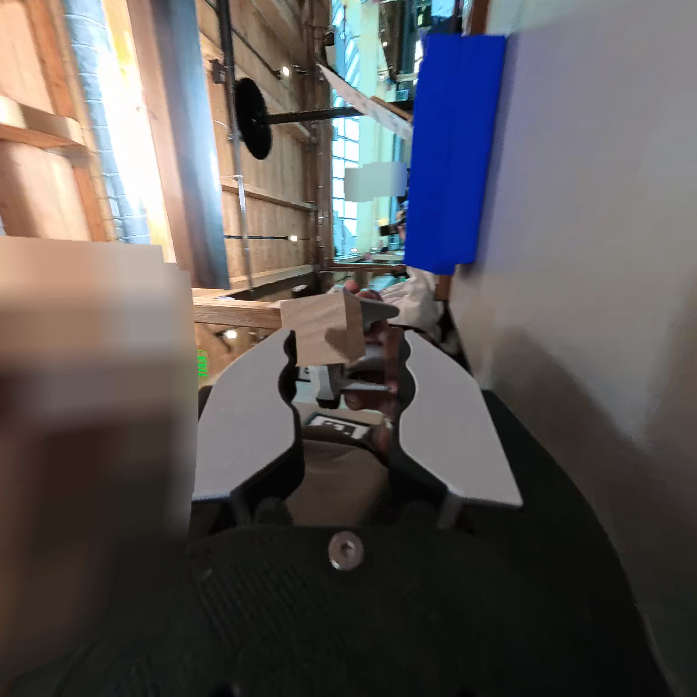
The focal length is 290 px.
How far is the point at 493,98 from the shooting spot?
37.1cm

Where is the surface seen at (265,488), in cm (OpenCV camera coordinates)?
(-1.9, 3.2, 6.8)

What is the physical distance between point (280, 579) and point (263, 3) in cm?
627.7

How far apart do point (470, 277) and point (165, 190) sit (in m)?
2.862

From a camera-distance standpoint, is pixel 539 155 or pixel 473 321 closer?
pixel 539 155

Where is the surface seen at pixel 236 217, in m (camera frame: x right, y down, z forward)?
(-1.556, -1.824, 4.075)

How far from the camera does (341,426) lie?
1003mm

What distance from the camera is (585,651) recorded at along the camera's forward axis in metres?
0.041

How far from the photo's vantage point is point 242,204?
3.659 m

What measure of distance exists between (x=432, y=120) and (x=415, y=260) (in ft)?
0.578

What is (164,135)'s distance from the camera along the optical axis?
2.259 metres

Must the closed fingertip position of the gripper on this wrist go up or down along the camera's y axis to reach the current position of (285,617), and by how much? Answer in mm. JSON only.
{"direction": "down", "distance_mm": 46}

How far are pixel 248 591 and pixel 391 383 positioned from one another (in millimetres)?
213

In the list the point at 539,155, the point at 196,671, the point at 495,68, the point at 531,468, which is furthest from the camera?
the point at 495,68

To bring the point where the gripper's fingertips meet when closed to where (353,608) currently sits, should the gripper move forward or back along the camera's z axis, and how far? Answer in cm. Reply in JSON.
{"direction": "back", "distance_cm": 10.2}

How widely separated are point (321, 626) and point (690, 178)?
0.140m

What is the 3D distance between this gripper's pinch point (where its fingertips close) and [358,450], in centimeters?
25.8

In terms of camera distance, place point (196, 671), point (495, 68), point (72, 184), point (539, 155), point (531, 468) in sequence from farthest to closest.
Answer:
1. point (72, 184)
2. point (495, 68)
3. point (539, 155)
4. point (531, 468)
5. point (196, 671)

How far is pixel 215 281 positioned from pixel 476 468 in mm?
2844

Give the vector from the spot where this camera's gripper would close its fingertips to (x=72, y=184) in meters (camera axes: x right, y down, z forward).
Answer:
(-2.100, -1.242, 2.082)

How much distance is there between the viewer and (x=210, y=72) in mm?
3320

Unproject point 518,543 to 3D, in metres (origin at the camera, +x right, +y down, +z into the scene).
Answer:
(0.032, 0.037, 0.056)

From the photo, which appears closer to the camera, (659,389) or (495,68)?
(659,389)

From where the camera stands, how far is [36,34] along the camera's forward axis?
6.413 feet

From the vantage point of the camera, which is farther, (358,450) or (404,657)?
(358,450)

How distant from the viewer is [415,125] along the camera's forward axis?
1.268ft

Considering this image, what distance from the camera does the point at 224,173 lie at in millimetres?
3694
